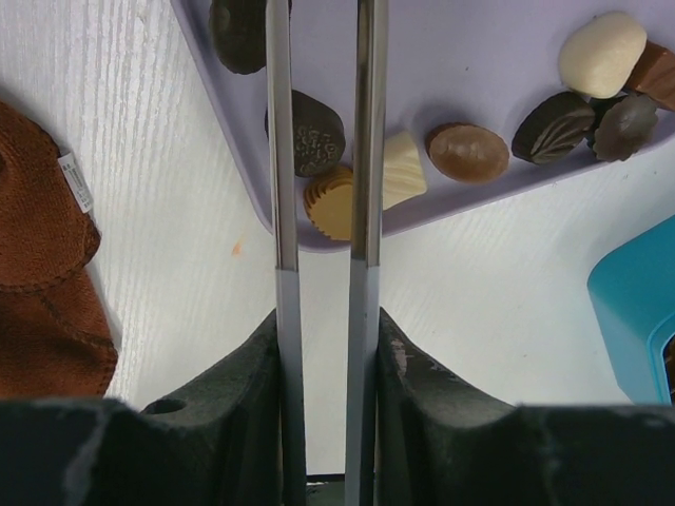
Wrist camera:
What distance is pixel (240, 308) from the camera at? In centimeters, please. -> Looks like 24.0 cm.
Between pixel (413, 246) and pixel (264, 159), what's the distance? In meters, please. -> roughly 0.094 m
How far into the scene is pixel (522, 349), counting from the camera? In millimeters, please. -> The depth is 318 mm.
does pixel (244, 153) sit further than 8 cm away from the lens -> yes
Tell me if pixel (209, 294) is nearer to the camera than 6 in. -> no
